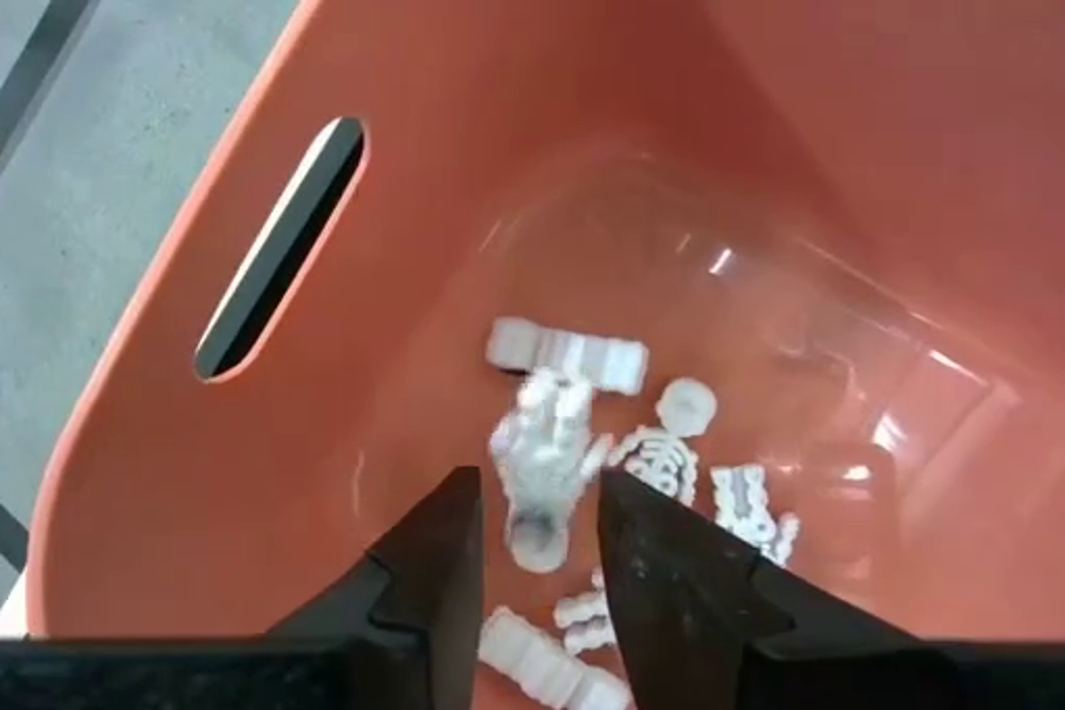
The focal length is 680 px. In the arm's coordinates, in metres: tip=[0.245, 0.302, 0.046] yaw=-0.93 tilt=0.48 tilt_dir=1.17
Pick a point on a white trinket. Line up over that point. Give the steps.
White trinket: at (538, 446)
Where the gripper would land: (571, 481)
Offset right in the image ~ -0.007 m
Offset up in the image ~ 0.008 m
Image right, in the arm's axes = (cos(yaw), sin(yaw)) = (cos(-0.93), sin(-0.93)) = (0.598, -0.802)
Image up, in the arm's axes = (-sin(yaw), cos(yaw)) = (0.802, 0.598)
Move = offset right * image right + offset up * image up = -0.007 * (0.598, -0.802) + 0.008 * (0.802, 0.598) = (0.002, 0.010) m
New position = tip + move = (0.245, 0.302) + (0.002, 0.010) = (0.247, 0.312) m
Length of the move = sqrt(0.002**2 + 0.010**2) = 0.010 m
Lined up before moving (within 0.02 m)? 0.010 < 0.02, so yes
